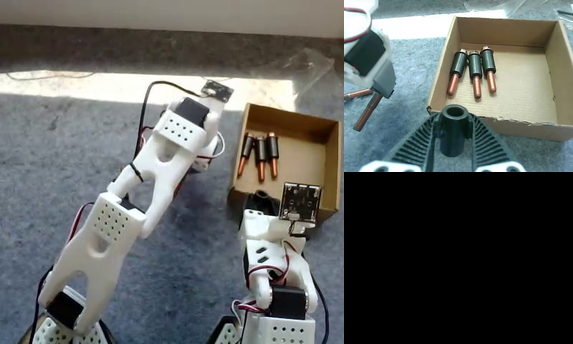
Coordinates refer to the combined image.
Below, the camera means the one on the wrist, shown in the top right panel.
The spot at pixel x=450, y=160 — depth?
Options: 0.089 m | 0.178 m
0.178 m
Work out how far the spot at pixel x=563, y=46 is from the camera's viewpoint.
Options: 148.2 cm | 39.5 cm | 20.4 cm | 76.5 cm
20.4 cm
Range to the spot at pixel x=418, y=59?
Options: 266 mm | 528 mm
266 mm
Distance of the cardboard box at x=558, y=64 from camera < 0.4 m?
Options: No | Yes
Yes
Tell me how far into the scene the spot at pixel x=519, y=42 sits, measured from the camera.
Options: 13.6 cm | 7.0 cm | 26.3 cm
26.3 cm
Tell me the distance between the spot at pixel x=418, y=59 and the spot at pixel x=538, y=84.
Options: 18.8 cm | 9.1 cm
18.8 cm
